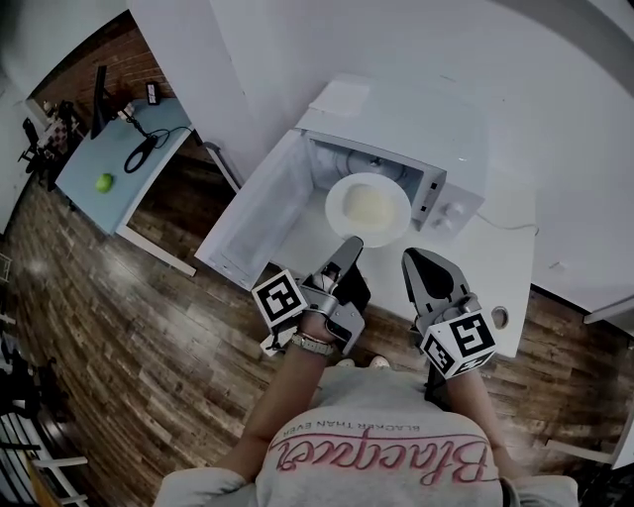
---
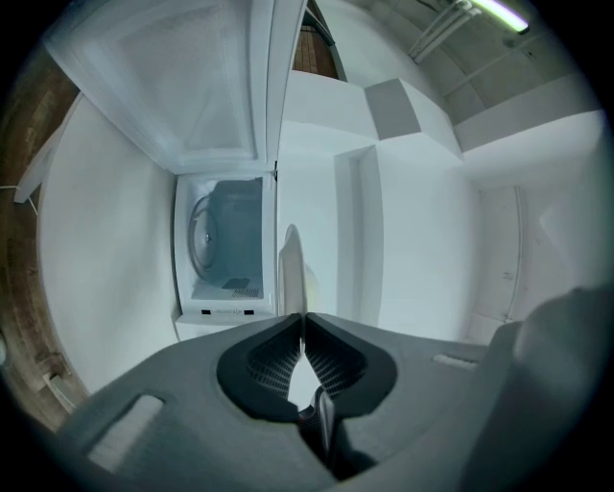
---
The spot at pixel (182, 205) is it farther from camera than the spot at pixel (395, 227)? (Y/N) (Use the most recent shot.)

N

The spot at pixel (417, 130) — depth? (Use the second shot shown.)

Around 18.1 inches

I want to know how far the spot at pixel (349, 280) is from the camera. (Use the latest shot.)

Around 29.6 inches

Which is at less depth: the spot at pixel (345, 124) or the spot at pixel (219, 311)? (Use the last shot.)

The spot at pixel (219, 311)

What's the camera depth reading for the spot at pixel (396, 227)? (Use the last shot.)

Around 24.9 inches

